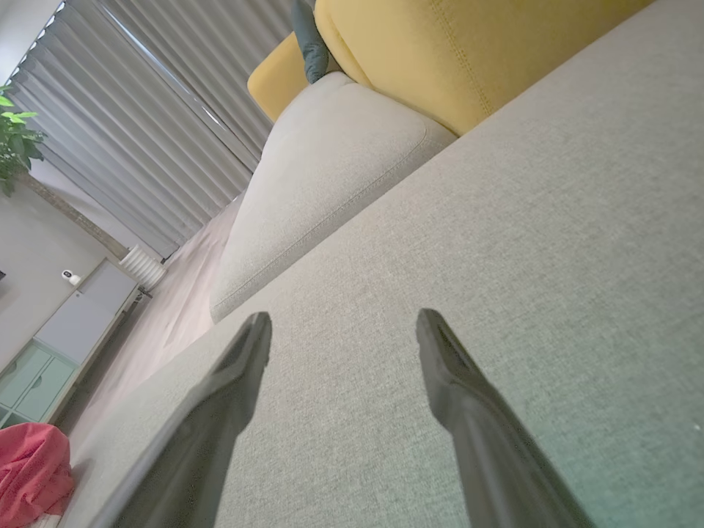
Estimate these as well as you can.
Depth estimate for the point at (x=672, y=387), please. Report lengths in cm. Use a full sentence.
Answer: Along the camera's viewing axis, the point at (x=672, y=387) is 12.5 cm out.
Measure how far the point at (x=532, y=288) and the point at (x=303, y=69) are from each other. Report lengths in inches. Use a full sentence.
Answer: The distance from the point at (x=532, y=288) to the point at (x=303, y=69) is 104.5 in.
